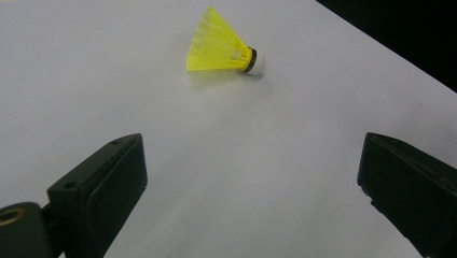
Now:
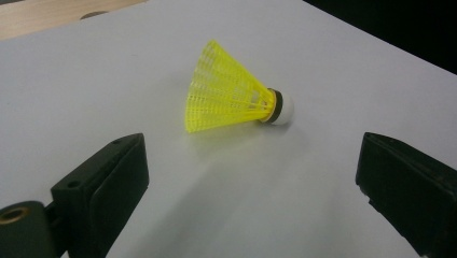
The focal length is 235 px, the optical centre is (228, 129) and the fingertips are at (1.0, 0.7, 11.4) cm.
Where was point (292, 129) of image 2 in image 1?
[263, 79]
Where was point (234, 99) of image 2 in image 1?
[222, 49]
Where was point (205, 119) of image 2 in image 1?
[201, 64]
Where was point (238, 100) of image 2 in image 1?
[226, 53]
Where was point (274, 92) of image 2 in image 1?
[251, 50]
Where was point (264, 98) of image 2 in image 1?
[244, 52]
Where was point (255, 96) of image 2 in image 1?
[238, 50]
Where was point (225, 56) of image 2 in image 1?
[218, 19]
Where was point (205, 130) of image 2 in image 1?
[200, 73]
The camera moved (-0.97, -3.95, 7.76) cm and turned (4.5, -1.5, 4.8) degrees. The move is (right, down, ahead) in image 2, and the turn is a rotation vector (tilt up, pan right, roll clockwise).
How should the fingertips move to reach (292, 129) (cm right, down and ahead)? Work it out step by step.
Match in image 1: (263, 79)
Lens distortion: small
With the camera's turn undone = (263, 79) rotated by (-4.5, 1.5, -4.8) degrees = (265, 95)
Disparity in y = 95 - 129 = -34 px
Pixels from centre = 95 - 129 = -34 px
Depth = (focal length · move down - pixels from centre · move ahead) / disparity = (235 · (-3.95) - (-34) · 7.76) / (-34) = (-928.25 - (-263.84)) / (-34) = -664.41 / (-34) = 19.5 cm
Right of the camera = (x - centre x) · depth / focal length = (292 - 228) · 19.5 / 235 = 5.3 cm
Down from the camera = (y - centre y) · depth / focal length = (129 - 129) · 19.5 / 235 = 0.0 cm
Offset = (right, down, depth) - fingertips = (5.3, 0.0, 19.5) - (1.0, 0.7, 11.4) = (4.3, -0.7, 8.1) cm
Between the fingers? no
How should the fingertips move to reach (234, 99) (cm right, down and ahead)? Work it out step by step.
Match in image 1: (222, 49)
Lens distortion: small
With the camera's turn undone = (222, 49) rotated by (-4.5, 1.5, -4.8) degrees = (222, 70)
Disparity in y = 70 - 99 = -29 px
Pixels from centre = 70 - 129 = -59 px
Depth = (focal length · move down - pixels from centre · move ahead) / disparity = (235 · (-3.95) - (-59) · 7.76) / (-29) = (-928.25 - (-457.84)) / (-29) = -470.41 / (-29) = 16.2 cm
Right of the camera = (x - centre x) · depth / focal length = (234 - 228) · 16.2 / 235 = 0.4 cm
Down from the camera = (y - centre y) · depth / focal length = (99 - 129) · 16.2 / 235 = -2.1 cm
Offset = (right, down, depth) - fingertips = (0.4, -2.1, 16.2) - (1.0, 0.7, 11.4) = (-0.6, -2.8, 4.8) cm
Between the fingers? no
